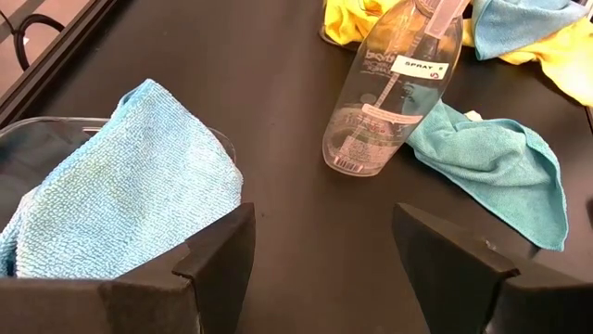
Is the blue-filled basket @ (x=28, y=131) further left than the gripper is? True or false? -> True.
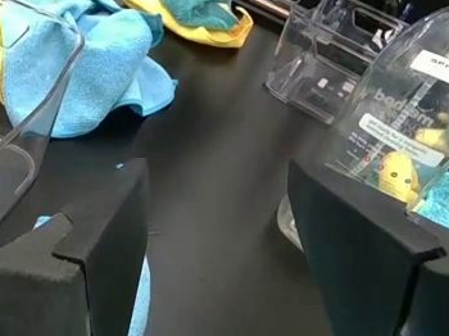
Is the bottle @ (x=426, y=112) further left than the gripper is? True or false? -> False.
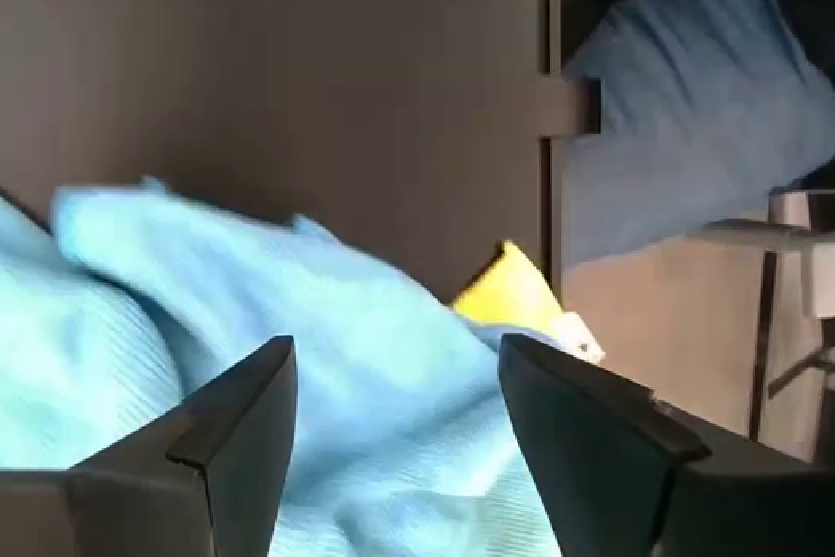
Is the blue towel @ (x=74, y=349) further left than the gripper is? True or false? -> True.
